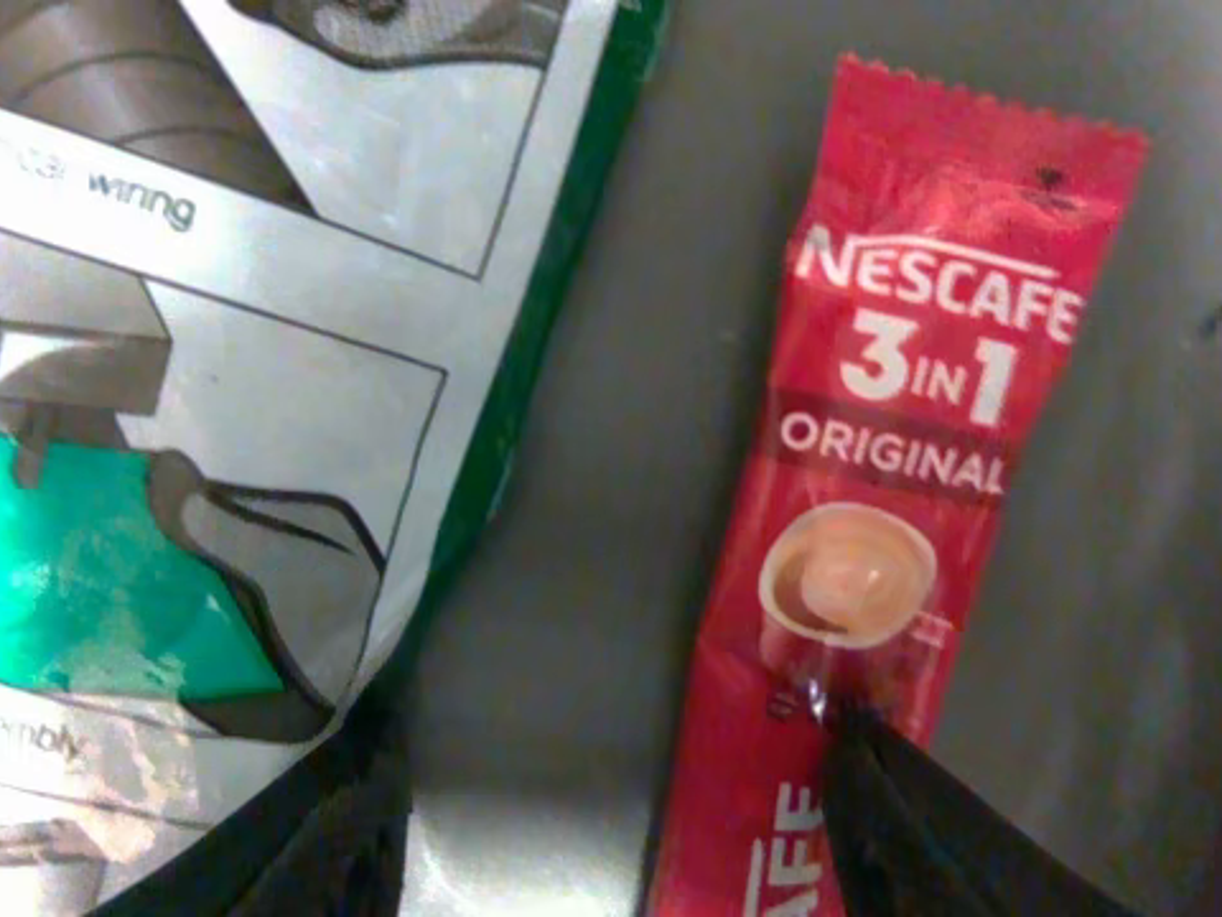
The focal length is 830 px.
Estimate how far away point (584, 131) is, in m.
0.07
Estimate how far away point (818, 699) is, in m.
0.08
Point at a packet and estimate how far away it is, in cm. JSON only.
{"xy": [973, 189], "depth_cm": 7.5}
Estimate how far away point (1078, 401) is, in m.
0.09
